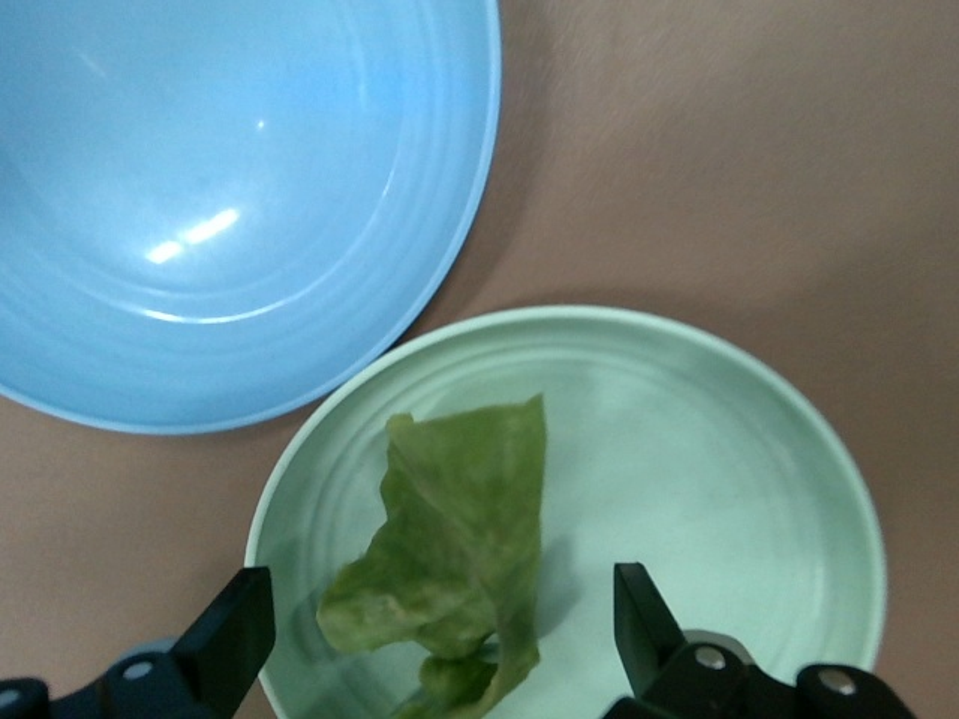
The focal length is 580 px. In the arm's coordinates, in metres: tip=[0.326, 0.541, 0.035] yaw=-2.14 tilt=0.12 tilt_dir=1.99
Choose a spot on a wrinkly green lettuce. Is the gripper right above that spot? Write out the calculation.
Wrinkly green lettuce: pixel (450, 556)
Going straight down, the gripper lands at: (446, 565)
Offset right in the picture ~ 0.002 m
Offset up in the picture ~ 0.002 m
Picture right, in the arm's axes = (cos(yaw), sin(yaw)) = (cos(-2.14), sin(-2.14)) = (-0.539, -0.842)
Picture up, in the arm's axes = (-sin(yaw), cos(yaw)) = (0.842, -0.539)
Move = offset right * picture right + offset up * picture up = 0.002 * (-0.539, -0.842) + 0.002 * (0.842, -0.539) = (0.001, -0.003) m
New position = tip + move = (0.326, 0.541) + (0.001, -0.003) = (0.327, 0.538) m
Distance to move = sqrt(0.001**2 + (-0.003)**2) = 0.003 m
Lined up (within 0.02 m)? 0.003 < 0.02, so yes
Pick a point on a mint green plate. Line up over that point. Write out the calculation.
Mint green plate: pixel (719, 480)
Going straight down, the gripper lands at: (446, 565)
Offset right in the picture ~ 0.085 m
Offset up in the picture ~ 0.017 m
Picture right, in the arm's axes = (cos(yaw), sin(yaw)) = (cos(-2.14), sin(-2.14)) = (-0.539, -0.842)
Picture up, in the arm's axes = (-sin(yaw), cos(yaw)) = (0.842, -0.539)
Move = offset right * picture right + offset up * picture up = 0.085 * (-0.539, -0.842) + 0.017 * (0.842, -0.539) = (-0.032, -0.081) m
New position = tip + move = (0.326, 0.541) + (-0.032, -0.081) = (0.294, 0.460) m
Distance to move = sqrt((-0.032)**2 + (-0.081)**2) = 0.087 m
Lined up to begin with (within 0.02 m)? 0.087 >= 0.02, so no
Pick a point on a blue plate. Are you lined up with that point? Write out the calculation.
Blue plate: pixel (227, 179)
Going straight down, the gripper lands at: (446, 565)
Offset right in the picture ~ -0.067 m
Offset up in the picture ~ 0.110 m
Picture right, in the arm's axes = (cos(yaw), sin(yaw)) = (cos(-2.14), sin(-2.14)) = (-0.539, -0.842)
Picture up, in the arm's axes = (-sin(yaw), cos(yaw)) = (0.842, -0.539)
Move = offset right * picture right + offset up * picture up = -0.067 * (-0.539, -0.842) + 0.110 * (0.842, -0.539) = (0.129, -0.003) m
New position = tip + move = (0.326, 0.541) + (0.129, -0.003) = (0.455, 0.538) m
Distance to move = sqrt(0.129**2 + (-0.003)**2) = 0.129 m
Lined up (within 0.02 m)? 0.129 >= 0.02, so no
